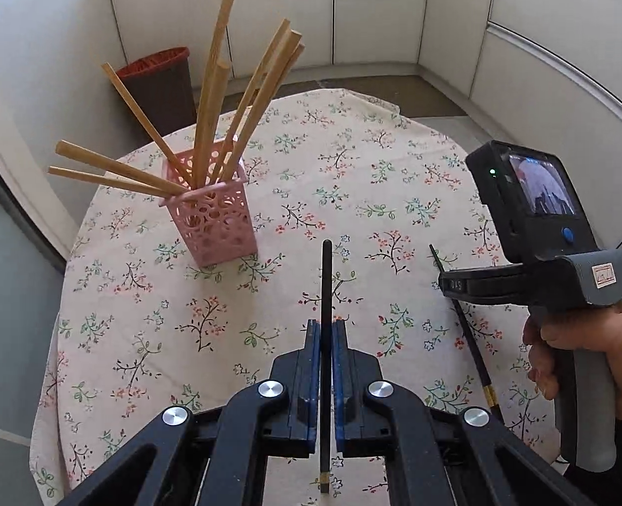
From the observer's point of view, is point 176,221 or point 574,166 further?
point 574,166

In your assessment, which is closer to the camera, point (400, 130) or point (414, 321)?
point (414, 321)

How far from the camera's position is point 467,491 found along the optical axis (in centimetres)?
4.7

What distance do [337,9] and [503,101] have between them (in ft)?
2.29

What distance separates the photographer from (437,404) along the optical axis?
0.22m

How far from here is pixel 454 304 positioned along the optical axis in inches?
10.69

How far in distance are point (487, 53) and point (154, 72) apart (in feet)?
3.44

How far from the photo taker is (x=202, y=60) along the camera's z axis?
94.2 centimetres

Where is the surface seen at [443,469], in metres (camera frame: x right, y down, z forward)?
(0.027, 0.045, 0.047)

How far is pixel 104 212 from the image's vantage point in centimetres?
37.5

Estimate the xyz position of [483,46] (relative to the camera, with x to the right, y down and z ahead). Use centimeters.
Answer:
(56.5, -69.6, 73.0)

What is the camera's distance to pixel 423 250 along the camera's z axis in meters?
0.31

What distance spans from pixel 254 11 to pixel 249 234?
1.02 meters

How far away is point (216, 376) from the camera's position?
0.24 m

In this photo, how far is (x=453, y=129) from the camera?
3.061 feet

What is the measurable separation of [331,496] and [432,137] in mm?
496

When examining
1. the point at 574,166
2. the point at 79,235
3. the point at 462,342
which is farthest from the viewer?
the point at 574,166
